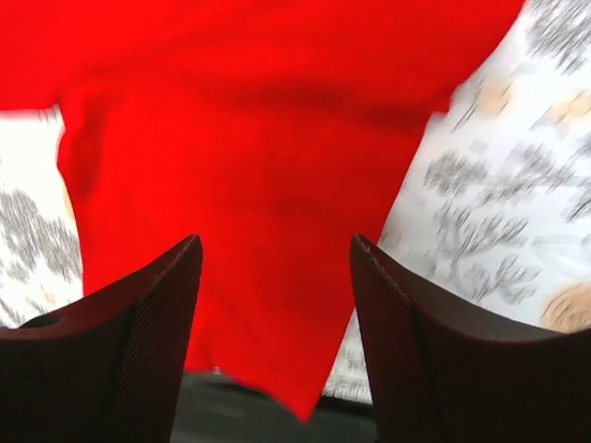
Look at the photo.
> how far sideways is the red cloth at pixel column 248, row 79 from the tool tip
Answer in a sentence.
Measured sideways from the fingers, the position of the red cloth at pixel column 248, row 79 is 1.2 cm to the left.
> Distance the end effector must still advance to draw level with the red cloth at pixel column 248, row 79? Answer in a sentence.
Along the gripper's pointing direction, the red cloth at pixel column 248, row 79 lies ahead of the fingertips by 7.3 cm.
